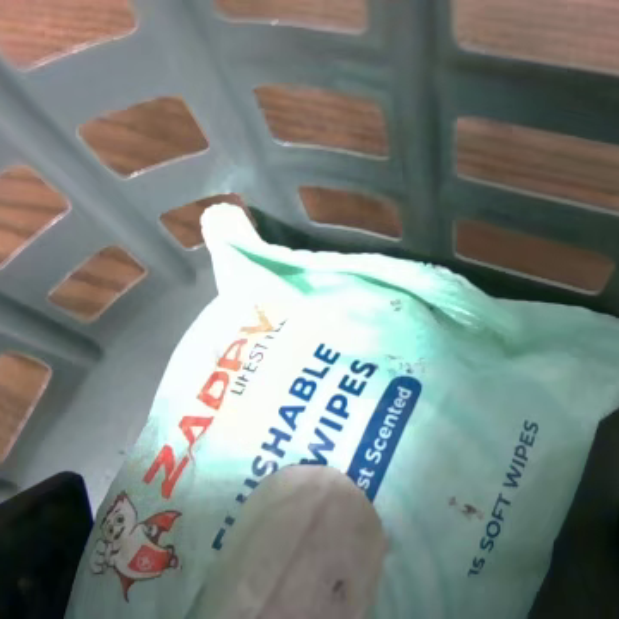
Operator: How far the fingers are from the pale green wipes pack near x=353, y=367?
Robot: 3 cm.
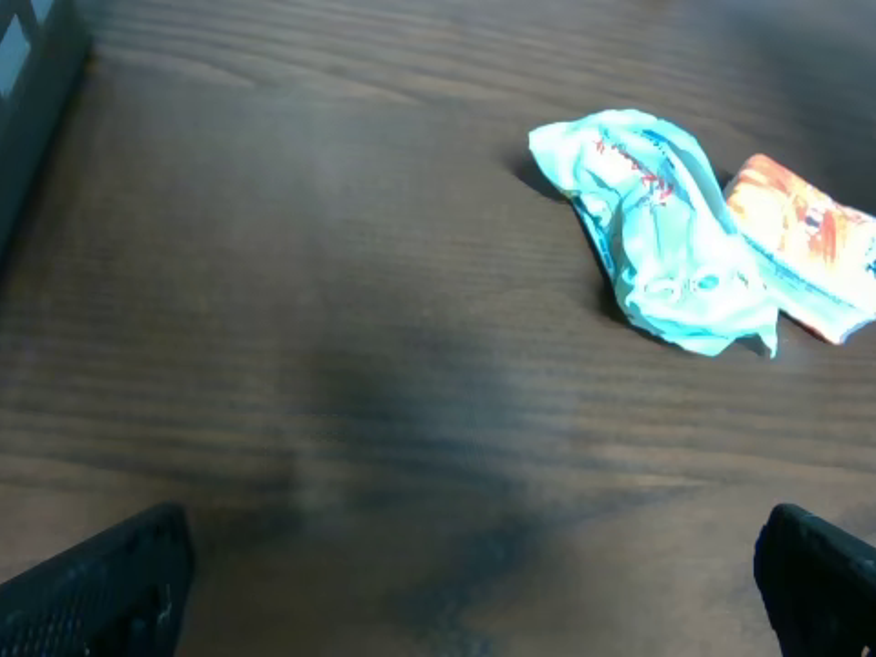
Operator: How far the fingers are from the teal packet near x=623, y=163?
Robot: 17 cm.
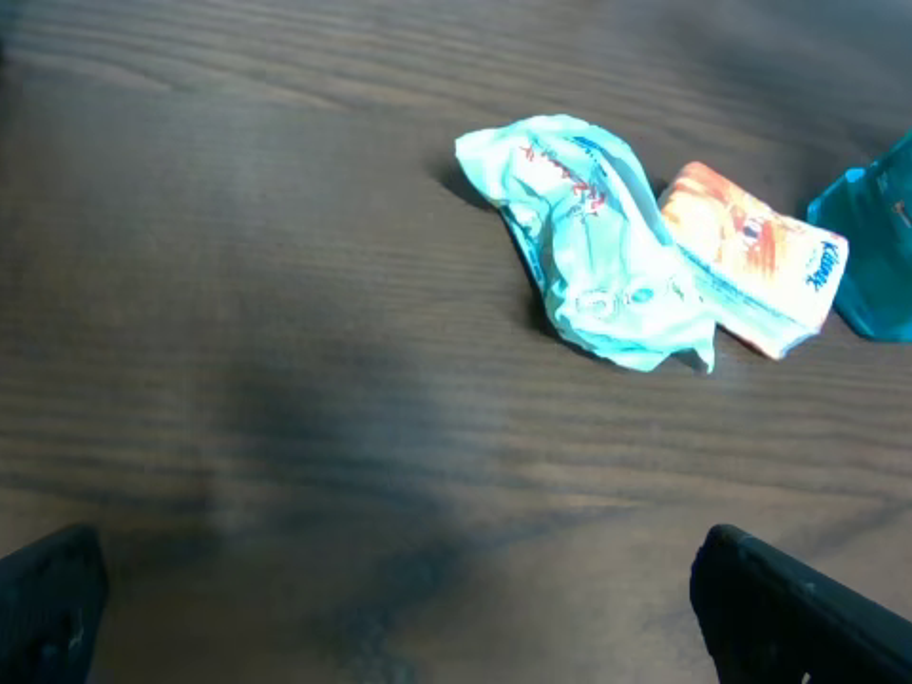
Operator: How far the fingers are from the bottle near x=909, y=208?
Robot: 26 cm.
